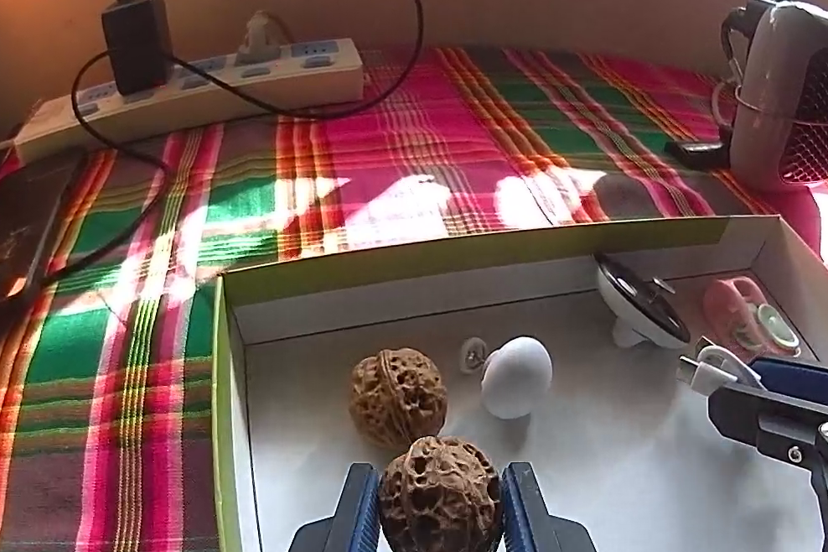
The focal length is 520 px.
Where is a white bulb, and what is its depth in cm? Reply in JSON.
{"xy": [516, 376], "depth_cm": 15.0}
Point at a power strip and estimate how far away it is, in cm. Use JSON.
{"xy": [204, 92], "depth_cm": 27.8}
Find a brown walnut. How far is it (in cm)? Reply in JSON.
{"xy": [439, 505], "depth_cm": 10.5}
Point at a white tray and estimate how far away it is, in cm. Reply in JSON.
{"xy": [607, 499], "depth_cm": 14.9}
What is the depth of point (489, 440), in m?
0.159
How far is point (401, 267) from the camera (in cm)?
16.9
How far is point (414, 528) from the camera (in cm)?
10.6
